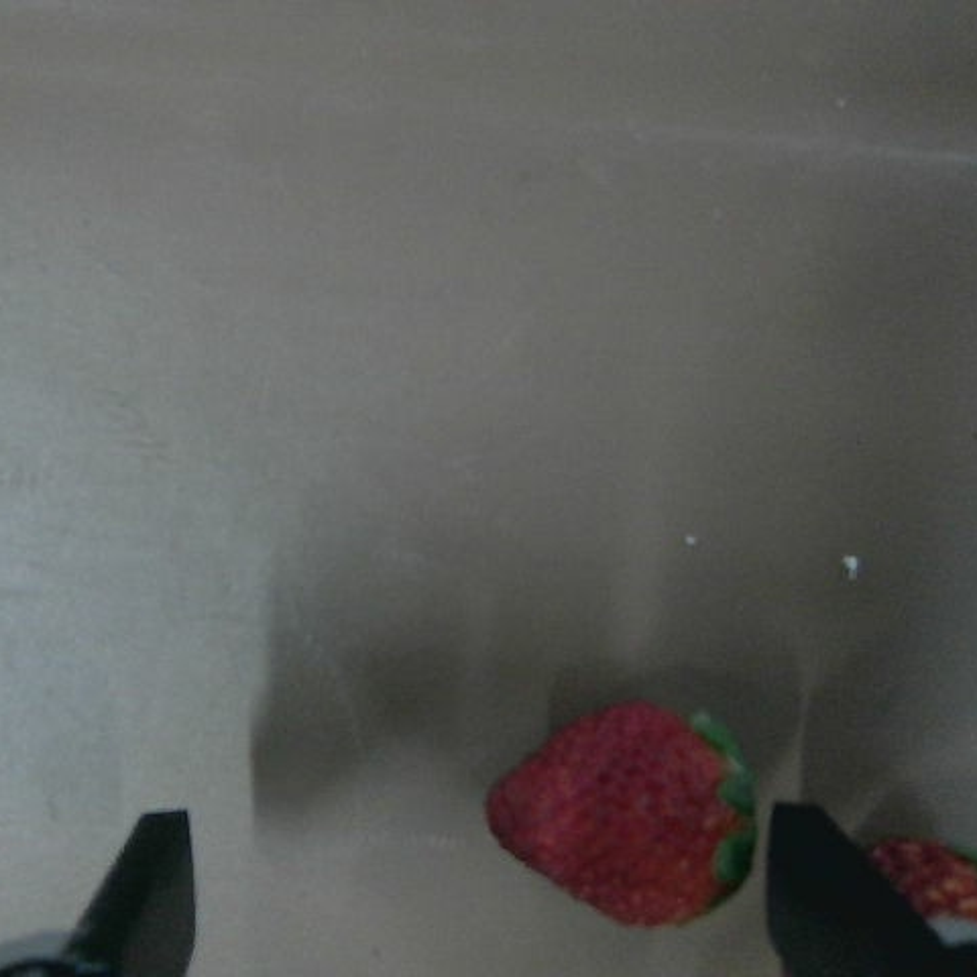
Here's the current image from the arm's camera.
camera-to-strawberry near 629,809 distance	141 millimetres
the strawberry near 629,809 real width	35 millimetres
